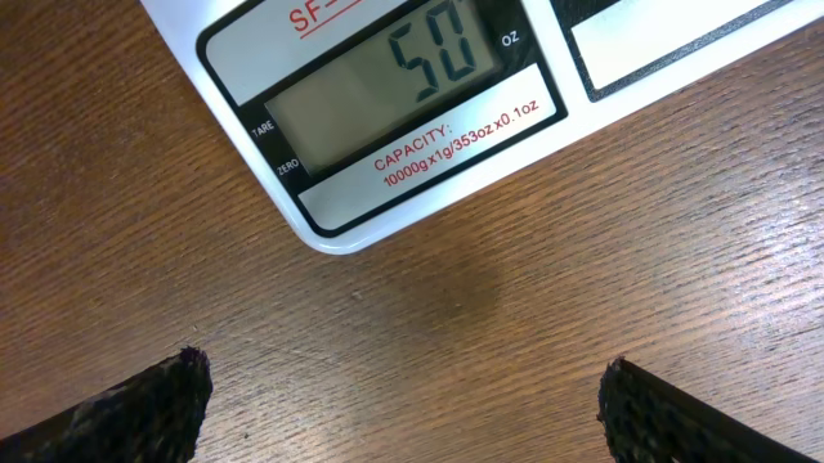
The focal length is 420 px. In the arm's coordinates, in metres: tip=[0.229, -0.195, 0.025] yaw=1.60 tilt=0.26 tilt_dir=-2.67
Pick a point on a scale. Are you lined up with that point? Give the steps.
Scale: pixel (388, 102)
Spot straight below the gripper: (423, 318)
Gap right in the picture ~ -0.007 m
Gap up in the picture ~ 0.062 m
Picture right, in the arm's axes = (cos(yaw), sin(yaw)) = (cos(1.60), sin(1.60)) = (-0.029, 1.000)
Picture up, in the arm's axes = (-sin(yaw), cos(yaw)) = (-1.000, -0.029)
Move = gap right * picture right + gap up * picture up = -0.007 * (-0.029, 1.000) + 0.062 * (-1.000, -0.029) = (-0.062, -0.009) m
New position = tip + move = (0.229, -0.195) + (-0.062, -0.009) = (0.167, -0.204) m
Length of the move = sqrt((-0.062)**2 + (-0.009)**2) = 0.063 m
Lined up (within 0.02 m)? 0.063 >= 0.02, so no
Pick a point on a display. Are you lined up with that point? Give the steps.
Display: pixel (421, 59)
Spot straight below the gripper: (423, 318)
Gap right in the picture ~ 0.001 m
Gap up in the picture ~ 0.071 m
Picture right, in the arm's axes = (cos(yaw), sin(yaw)) = (cos(1.60), sin(1.60)) = (-0.029, 1.000)
Picture up, in the arm's axes = (-sin(yaw), cos(yaw)) = (-1.000, -0.029)
Move = gap right * picture right + gap up * picture up = 0.001 * (-0.029, 1.000) + 0.071 * (-1.000, -0.029) = (-0.071, -0.001) m
New position = tip + move = (0.229, -0.195) + (-0.071, -0.001) = (0.158, -0.196) m
Length of the move = sqrt((-0.071)**2 + (-0.001)**2) = 0.071 m
Lined up (within 0.02 m)? 0.071 >= 0.02, so no
